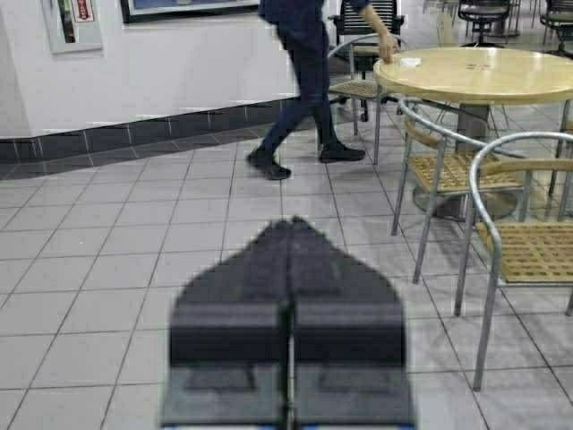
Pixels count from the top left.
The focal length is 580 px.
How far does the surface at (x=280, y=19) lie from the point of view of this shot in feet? 9.5
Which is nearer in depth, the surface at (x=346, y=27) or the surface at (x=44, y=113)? surface at (x=44, y=113)
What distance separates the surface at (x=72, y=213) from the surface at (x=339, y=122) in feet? 6.6
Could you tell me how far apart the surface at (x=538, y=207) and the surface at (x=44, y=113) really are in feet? 9.3
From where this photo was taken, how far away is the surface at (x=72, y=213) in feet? 9.5
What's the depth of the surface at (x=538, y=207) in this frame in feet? 9.3
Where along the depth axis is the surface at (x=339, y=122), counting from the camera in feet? 13.7
